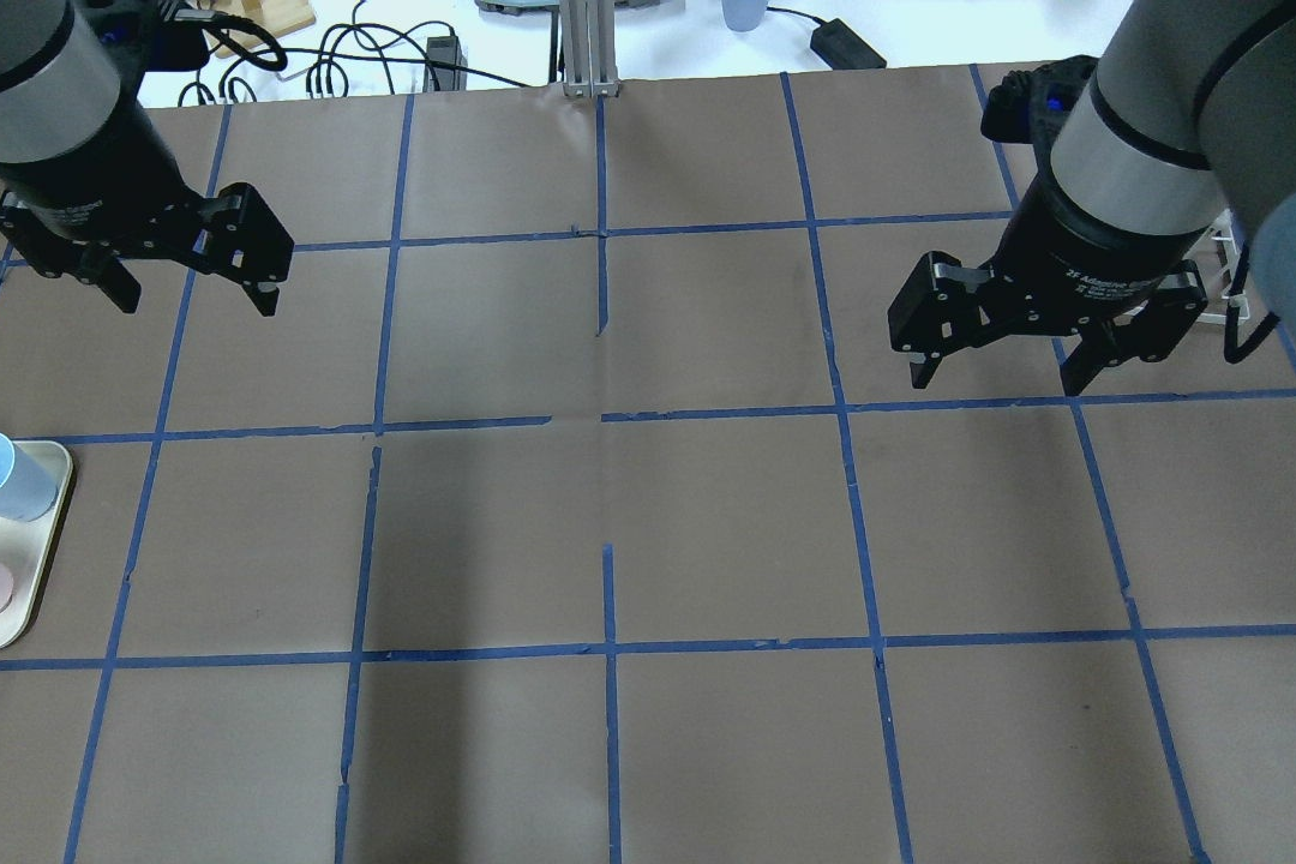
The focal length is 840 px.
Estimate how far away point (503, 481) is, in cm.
86.4
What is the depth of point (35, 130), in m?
0.363
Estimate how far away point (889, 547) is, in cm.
80.9
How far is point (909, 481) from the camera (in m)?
0.837
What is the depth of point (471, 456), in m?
0.874
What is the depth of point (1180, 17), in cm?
28.6
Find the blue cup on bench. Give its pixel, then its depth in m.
(742, 16), 1.190 m
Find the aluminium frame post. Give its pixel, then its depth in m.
(589, 27), 0.973 m
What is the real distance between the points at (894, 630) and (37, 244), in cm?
73.2
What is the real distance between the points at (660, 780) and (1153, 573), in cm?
50.4
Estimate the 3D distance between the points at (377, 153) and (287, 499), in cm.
45.9
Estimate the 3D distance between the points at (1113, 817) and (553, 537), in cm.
54.1
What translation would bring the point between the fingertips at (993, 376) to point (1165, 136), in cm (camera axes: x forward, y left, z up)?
-21.0, 3.6, 7.7
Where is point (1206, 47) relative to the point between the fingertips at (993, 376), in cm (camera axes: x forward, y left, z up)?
-25.4, 5.3, 9.1
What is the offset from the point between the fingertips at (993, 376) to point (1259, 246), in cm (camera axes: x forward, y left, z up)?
-27.6, 5.4, 2.1
